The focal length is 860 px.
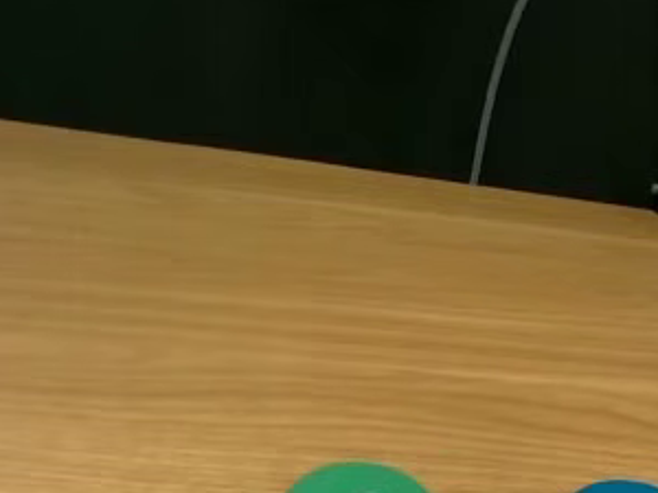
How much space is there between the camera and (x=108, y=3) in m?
0.672

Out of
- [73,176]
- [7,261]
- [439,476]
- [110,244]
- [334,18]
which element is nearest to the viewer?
[439,476]

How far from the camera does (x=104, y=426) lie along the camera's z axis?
0.341 metres

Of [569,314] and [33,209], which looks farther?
[33,209]

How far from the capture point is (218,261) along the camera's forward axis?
0.469 meters

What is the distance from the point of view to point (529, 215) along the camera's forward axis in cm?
58.0

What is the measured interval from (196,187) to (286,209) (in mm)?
57

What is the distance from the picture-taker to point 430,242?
0.524 metres

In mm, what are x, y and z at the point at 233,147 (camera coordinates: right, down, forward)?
(-73, -77, 716)

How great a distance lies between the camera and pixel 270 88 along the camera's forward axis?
2.280 feet

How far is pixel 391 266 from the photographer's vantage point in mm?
488

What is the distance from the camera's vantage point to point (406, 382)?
38.8 centimetres

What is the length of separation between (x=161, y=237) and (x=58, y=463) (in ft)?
0.614

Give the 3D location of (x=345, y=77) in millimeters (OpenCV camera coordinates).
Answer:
(15, -130, 690)

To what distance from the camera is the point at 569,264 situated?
51.9 centimetres

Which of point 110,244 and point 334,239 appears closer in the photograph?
point 110,244

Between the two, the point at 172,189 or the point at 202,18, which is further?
the point at 202,18

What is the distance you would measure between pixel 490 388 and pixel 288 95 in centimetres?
37.3

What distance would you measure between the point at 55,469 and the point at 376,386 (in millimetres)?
136

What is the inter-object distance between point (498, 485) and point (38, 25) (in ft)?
1.680

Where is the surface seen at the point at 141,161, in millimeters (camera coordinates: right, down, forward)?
(-117, -53, 578)

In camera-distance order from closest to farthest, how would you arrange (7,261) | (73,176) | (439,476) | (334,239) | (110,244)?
(439,476) < (7,261) < (110,244) < (334,239) < (73,176)

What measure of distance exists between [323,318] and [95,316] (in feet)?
0.345
